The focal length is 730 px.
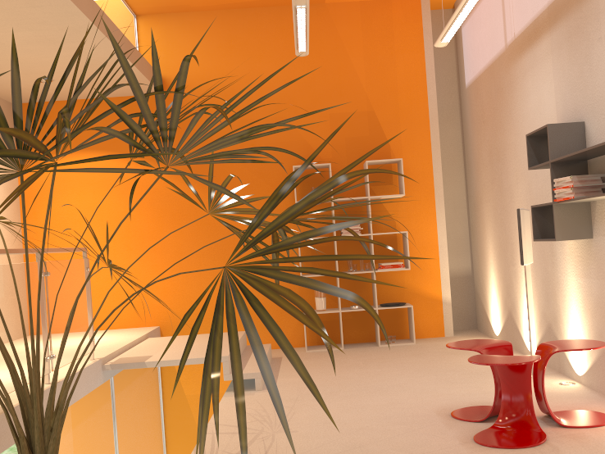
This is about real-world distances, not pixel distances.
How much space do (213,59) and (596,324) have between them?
5.17 m

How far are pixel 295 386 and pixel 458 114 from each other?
14.1ft

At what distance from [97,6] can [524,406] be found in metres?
4.31

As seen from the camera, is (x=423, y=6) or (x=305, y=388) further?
(x=423, y=6)

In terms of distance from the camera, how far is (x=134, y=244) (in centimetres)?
819

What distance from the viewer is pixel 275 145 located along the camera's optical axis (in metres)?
8.20

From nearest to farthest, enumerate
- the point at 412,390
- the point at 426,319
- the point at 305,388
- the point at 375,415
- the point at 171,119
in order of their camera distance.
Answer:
1. the point at 171,119
2. the point at 375,415
3. the point at 412,390
4. the point at 305,388
5. the point at 426,319

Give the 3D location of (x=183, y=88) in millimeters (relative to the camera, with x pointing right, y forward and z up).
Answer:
(-360, 2213, 420)

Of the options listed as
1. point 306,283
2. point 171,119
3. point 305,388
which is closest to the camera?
point 306,283

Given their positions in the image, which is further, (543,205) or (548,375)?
(548,375)

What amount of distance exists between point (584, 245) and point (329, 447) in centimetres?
230

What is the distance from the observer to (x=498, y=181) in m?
7.13

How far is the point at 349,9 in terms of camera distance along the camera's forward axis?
823 centimetres

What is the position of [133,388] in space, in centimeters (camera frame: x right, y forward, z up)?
(-162, 696, -155)

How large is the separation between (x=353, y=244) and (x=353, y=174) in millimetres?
6230

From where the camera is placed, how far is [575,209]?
4838mm

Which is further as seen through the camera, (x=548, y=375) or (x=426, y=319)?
(x=426, y=319)

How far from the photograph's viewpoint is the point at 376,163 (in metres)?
8.01

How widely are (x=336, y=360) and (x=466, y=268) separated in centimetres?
243

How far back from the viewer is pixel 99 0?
6.79m

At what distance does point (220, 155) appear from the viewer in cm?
262

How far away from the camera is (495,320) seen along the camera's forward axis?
7.58 metres

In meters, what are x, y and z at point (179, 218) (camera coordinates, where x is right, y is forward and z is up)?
(-1.38, 8.20, 0.10)
